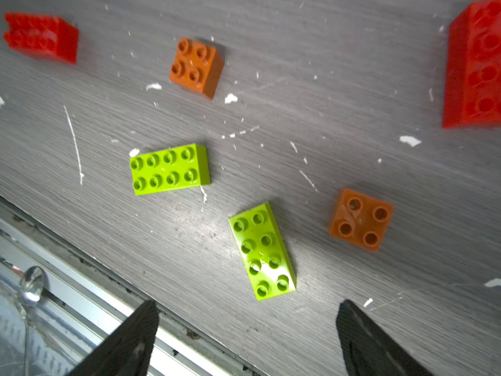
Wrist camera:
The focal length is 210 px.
From the camera's view, which side of the lime green lego brick at (260, 244) should you push, right or left, to slide it toward the red lego brick at (39, 35)?

right

Measuring distance in pixels from the image's bottom edge, which of the lime green lego brick at (260, 244) or the red lego brick at (39, 35) is farther?

the red lego brick

Panning a tight window horizontally from the red lego brick at (39, 35) toward the orange-brown square brick at (361, 218): is that a pan to the left or right?

right

To avoid crossing, the arm entering from the image's right edge should take which object, the orange-brown square brick at (361, 218) or the lime green lego brick at (260, 244)?

the orange-brown square brick

